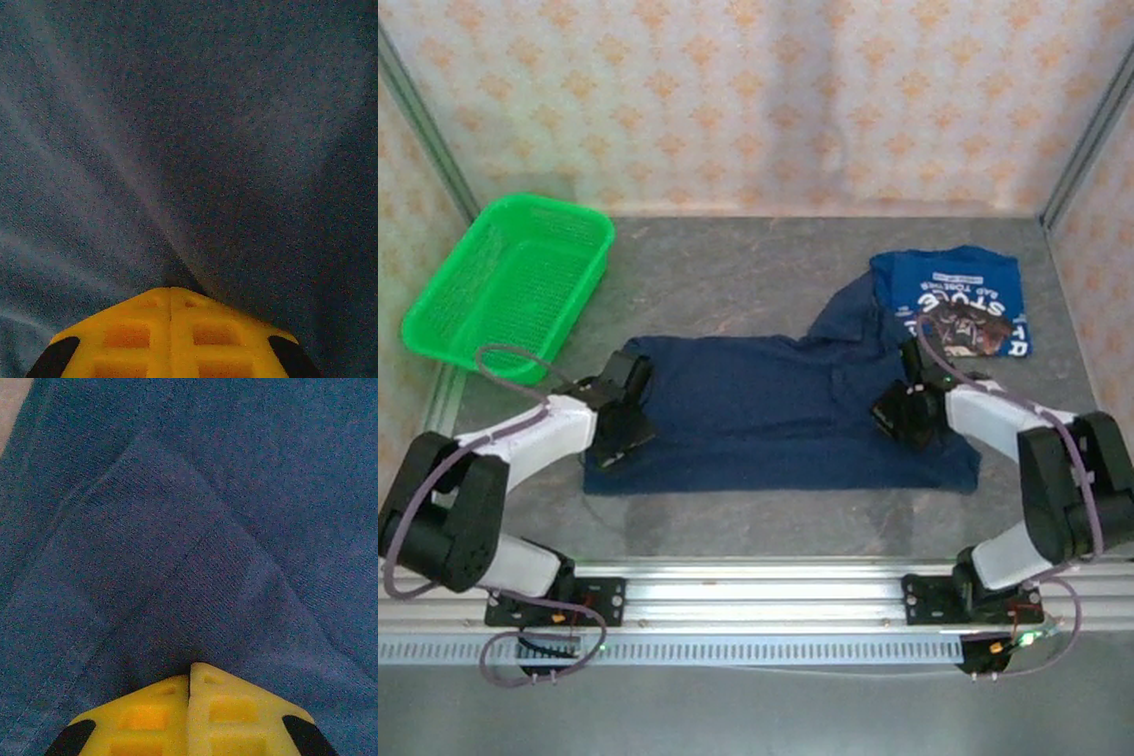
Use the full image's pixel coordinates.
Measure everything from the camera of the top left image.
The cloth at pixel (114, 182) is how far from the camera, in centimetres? 8.8cm
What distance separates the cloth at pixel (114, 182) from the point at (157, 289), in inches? 1.3in
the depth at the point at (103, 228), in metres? 0.095m
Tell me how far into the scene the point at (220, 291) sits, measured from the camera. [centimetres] 8.8cm
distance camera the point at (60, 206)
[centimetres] 9.7cm
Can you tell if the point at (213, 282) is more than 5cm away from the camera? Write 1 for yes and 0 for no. 1
